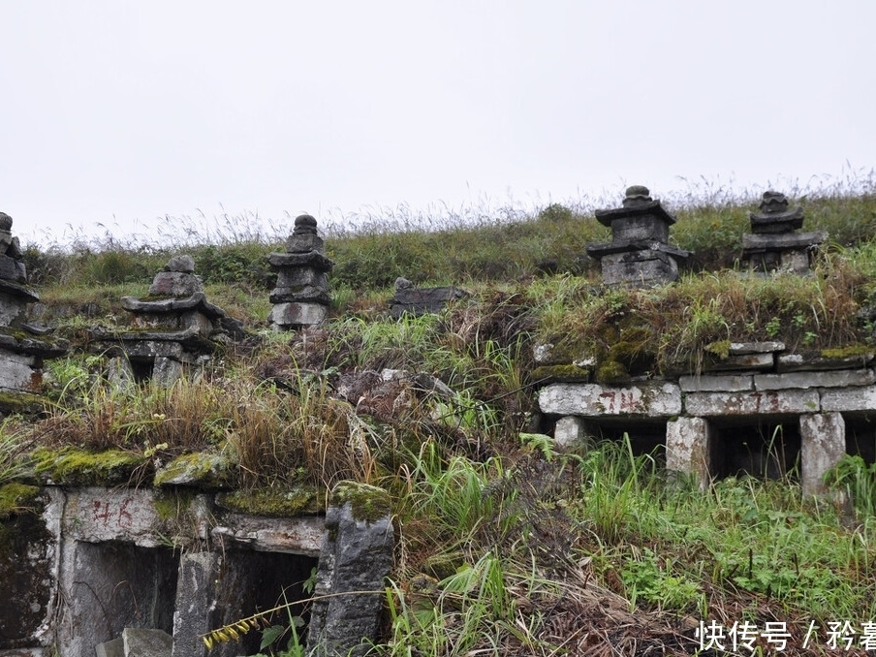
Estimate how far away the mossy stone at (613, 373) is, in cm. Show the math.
Opposite edges: (595, 375), (630, 375)
Actual size ~ 27.0 cm
Apparent size = 630 - 595 = 35 px
Focal length ~ 820 px
Distance = focal length * actual size / apparent size = 820 * 27.0 / 35 = 632.6 cm
